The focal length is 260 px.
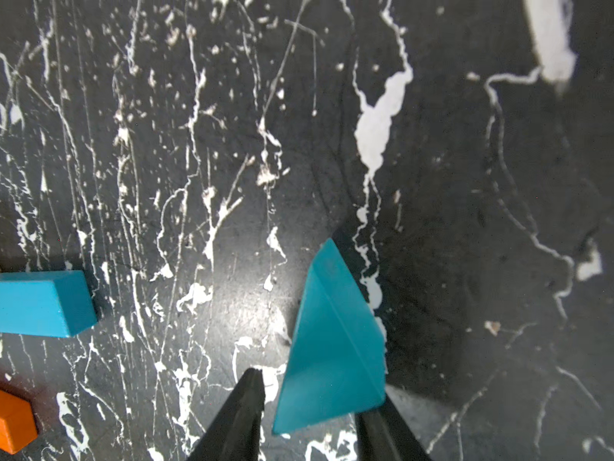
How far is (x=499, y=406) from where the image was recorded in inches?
3.50

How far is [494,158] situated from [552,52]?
0.027m

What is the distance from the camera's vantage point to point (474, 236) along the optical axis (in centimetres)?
8.2

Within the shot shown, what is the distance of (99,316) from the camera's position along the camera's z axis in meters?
0.143

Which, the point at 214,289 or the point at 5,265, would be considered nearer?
the point at 214,289

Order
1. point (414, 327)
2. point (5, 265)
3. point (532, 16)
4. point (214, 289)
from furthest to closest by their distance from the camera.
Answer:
point (5, 265) → point (214, 289) → point (414, 327) → point (532, 16)

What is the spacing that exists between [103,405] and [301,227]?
170mm

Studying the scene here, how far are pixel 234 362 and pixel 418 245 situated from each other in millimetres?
95

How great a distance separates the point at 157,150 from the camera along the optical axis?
0.364ft

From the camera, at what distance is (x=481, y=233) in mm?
81

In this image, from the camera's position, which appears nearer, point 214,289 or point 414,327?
point 414,327

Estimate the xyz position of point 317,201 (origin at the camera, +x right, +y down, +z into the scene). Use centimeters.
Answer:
(0.4, -1.0, 9.5)

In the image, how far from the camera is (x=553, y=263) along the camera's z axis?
0.077m

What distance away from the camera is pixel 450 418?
0.311 feet

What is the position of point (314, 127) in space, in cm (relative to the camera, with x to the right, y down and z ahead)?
(0.3, -3.3, 9.0)

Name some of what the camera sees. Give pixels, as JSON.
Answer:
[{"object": "teal triangle", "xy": [330, 339]}]

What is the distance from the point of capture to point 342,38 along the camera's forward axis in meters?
0.082

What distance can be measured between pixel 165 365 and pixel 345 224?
11.8 centimetres
